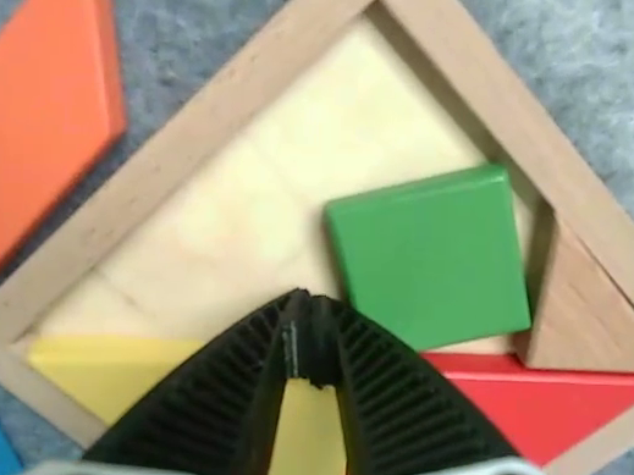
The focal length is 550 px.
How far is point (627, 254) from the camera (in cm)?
10.7
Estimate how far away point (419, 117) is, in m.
0.105
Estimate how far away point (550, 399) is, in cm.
11.6
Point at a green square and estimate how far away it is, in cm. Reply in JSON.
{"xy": [426, 248], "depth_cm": 10.7}
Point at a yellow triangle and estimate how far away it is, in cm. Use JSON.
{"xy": [106, 373], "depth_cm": 11.5}
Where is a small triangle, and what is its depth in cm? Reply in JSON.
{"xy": [586, 327], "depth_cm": 11.2}
